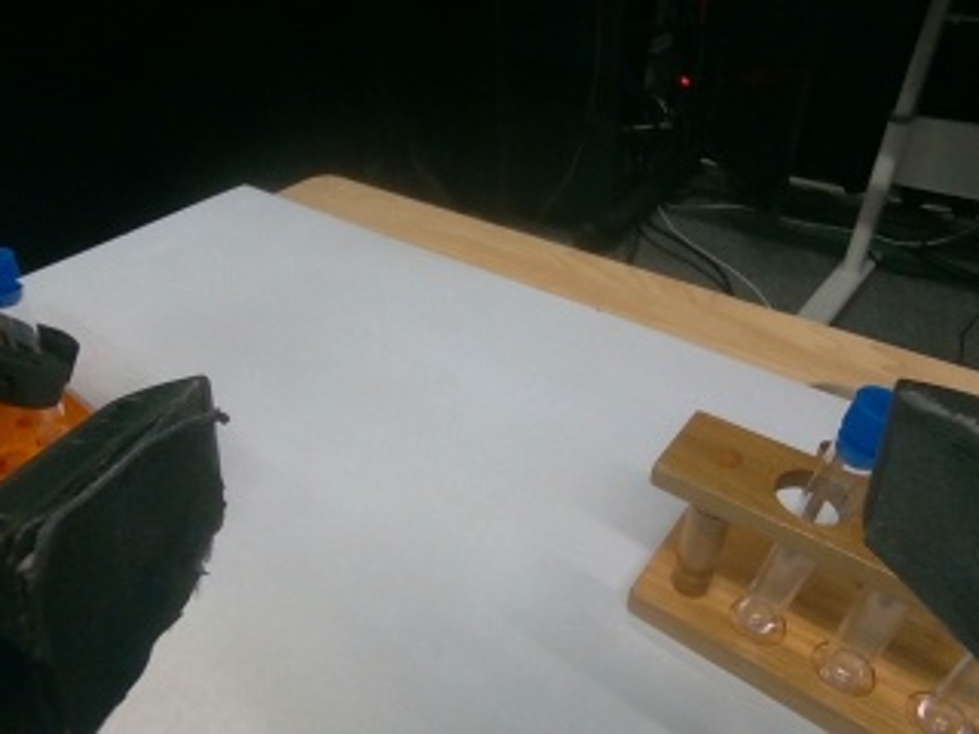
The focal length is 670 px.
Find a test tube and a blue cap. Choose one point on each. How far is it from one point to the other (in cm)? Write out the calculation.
Test tube: at (968, 698), depth ≈ 20.3 cm
Blue cap: at (864, 423), depth ≈ 17.6 cm
Difference in the image plane ≈ 10.0 cm
Depth difference = 20.3 - 17.6 = 2.7 cm
Total distance = √(difference in the image plane² + depth difference²) = √(10.0² + 2.7²) = 10.4 cm
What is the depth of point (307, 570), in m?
0.29
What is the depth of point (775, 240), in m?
1.84
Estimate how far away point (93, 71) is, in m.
1.03
